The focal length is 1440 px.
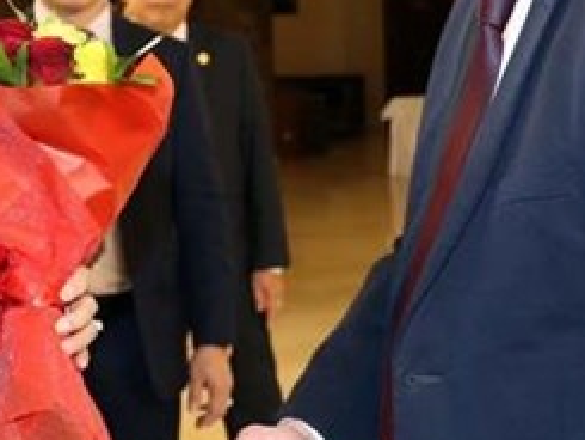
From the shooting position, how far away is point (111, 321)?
123 inches

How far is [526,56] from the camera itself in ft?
4.99

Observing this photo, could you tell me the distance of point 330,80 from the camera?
70.6 feet

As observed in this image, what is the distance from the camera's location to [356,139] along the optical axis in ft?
68.2

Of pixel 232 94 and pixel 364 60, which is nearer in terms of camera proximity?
pixel 232 94

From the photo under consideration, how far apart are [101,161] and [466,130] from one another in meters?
0.46

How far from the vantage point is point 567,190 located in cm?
145

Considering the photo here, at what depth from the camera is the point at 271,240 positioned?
4387 mm

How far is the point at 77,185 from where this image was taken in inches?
69.0

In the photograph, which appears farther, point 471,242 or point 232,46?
point 232,46

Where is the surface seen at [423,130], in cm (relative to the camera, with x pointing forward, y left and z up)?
(182, -17, 11)

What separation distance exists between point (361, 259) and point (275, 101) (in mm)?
8501

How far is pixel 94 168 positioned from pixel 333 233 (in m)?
9.49

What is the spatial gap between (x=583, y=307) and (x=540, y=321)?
5 cm

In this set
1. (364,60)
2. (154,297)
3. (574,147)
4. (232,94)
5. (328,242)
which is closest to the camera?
(574,147)

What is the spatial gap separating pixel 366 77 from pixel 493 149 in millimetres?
21321

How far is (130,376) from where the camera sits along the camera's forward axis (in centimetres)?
309

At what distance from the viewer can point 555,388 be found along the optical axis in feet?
4.95

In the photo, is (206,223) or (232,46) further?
(232,46)

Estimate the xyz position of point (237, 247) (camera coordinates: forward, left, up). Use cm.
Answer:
(421, 16, -8)

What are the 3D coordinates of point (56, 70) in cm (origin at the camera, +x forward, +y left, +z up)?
(174, 29, 18)

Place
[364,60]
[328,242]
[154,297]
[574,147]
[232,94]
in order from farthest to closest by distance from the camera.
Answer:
[364,60], [328,242], [232,94], [154,297], [574,147]

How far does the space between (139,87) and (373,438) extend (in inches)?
22.3
